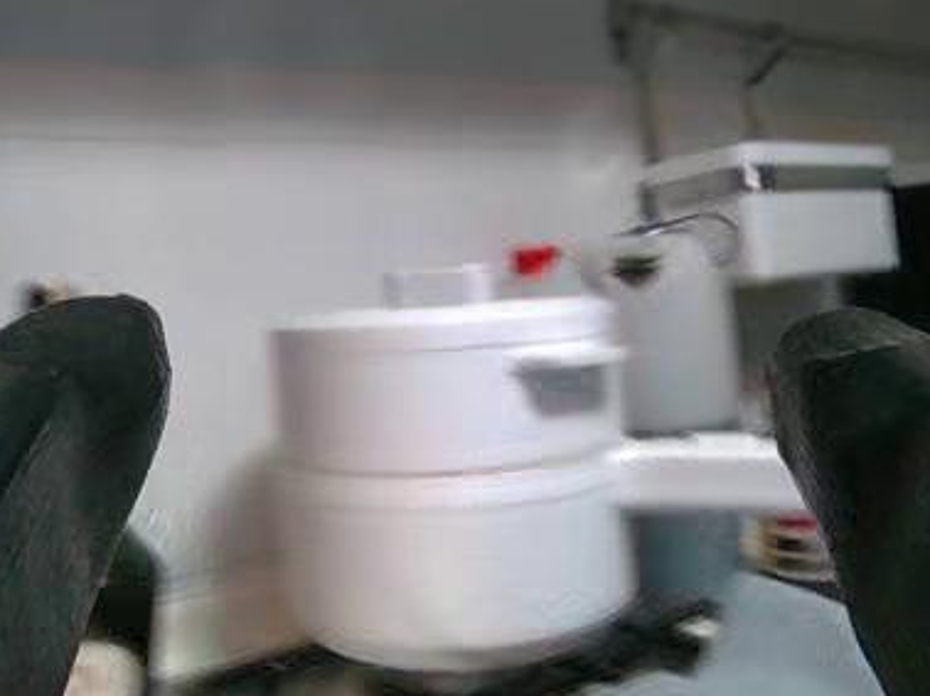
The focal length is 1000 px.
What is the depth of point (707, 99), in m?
1.012
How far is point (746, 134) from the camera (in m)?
1.045
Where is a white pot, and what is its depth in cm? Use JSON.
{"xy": [441, 571], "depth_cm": 46.6}
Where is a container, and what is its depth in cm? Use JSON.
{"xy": [808, 207], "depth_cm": 88.2}
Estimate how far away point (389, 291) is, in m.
0.571
